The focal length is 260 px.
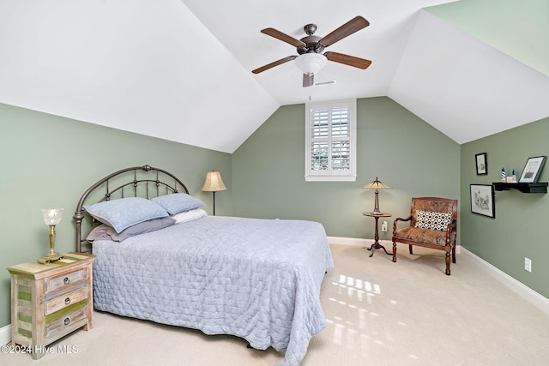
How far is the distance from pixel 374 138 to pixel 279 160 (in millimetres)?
1899

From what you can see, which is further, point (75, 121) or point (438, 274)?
point (438, 274)

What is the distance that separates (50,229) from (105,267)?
54cm

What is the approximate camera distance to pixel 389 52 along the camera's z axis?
121 inches

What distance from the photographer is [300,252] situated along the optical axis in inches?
80.7

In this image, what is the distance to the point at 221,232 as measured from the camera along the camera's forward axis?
2.63m

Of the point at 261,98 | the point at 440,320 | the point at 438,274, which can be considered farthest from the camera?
the point at 261,98

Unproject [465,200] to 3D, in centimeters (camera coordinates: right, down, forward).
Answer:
(315, 28, 421)

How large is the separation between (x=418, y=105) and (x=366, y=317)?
11.0 ft

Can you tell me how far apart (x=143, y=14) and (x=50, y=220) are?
1.85 meters

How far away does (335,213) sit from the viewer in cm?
500

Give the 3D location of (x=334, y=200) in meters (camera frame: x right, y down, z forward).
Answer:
(1.18, 0.34, 5.00)

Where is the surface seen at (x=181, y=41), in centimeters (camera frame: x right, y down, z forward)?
(-92, -140, 253)

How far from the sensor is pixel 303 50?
230cm

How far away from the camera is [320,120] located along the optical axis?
199 inches

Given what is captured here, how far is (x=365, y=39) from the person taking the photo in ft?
9.08

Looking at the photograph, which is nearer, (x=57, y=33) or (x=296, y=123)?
(x=57, y=33)

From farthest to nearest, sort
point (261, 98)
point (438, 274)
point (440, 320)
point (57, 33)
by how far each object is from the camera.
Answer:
point (261, 98), point (438, 274), point (440, 320), point (57, 33)

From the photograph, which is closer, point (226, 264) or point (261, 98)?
point (226, 264)

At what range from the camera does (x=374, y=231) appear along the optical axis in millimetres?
4793

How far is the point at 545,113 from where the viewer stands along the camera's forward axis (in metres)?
2.40

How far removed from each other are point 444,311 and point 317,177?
303 cm

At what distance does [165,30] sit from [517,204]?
411 cm
